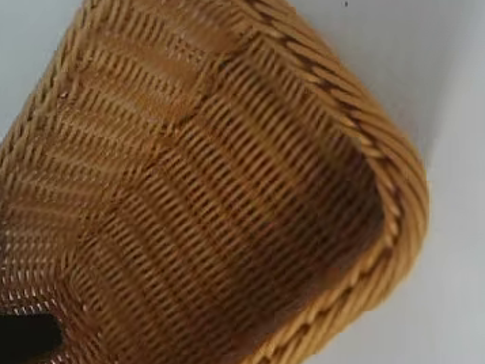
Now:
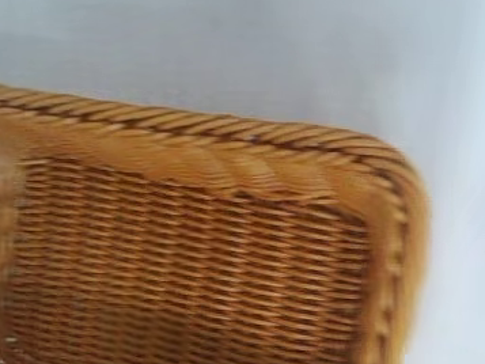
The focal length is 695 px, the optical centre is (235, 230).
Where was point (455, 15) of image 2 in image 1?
out of view
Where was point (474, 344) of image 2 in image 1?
out of view
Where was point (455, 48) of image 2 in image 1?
out of view
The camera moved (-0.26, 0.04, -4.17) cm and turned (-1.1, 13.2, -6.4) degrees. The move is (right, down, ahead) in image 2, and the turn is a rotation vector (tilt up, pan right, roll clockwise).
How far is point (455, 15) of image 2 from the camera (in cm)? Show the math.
In image 1: out of view, so can't triangulate
Depth by eye: about 33.1 cm
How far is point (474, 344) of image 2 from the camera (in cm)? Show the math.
In image 1: out of view, so can't triangulate
Depth by eye: about 32.8 cm
